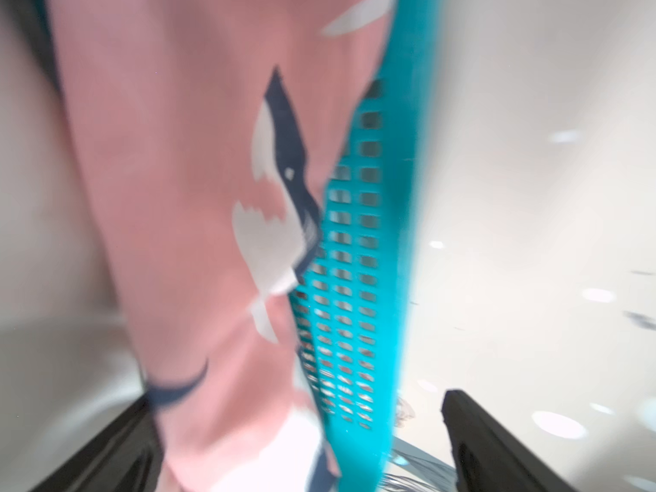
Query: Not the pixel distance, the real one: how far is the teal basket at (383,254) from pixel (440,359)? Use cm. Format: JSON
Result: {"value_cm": 12.0}
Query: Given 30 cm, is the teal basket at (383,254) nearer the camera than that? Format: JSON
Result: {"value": true}
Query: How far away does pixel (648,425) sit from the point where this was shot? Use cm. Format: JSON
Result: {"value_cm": 16.2}
